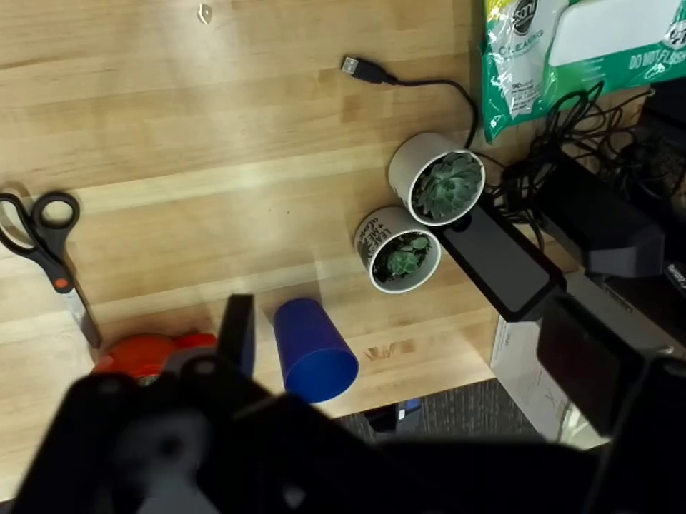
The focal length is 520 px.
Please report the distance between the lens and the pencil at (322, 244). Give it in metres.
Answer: No pencil in view, so I can't say.
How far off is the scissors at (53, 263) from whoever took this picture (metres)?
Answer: Approx. 0.466 m.
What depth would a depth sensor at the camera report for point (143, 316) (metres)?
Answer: Approx. 0.547 m.
